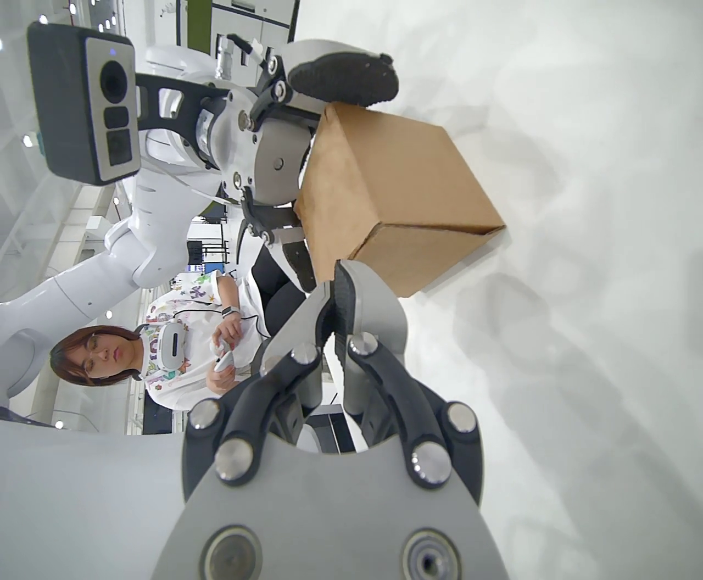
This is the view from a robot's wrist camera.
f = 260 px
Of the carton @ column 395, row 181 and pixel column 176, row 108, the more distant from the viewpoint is pixel column 176, row 108.
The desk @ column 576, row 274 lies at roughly 11cm from the camera.
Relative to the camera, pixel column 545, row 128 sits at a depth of 11cm.
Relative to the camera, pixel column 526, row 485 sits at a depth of 13cm.
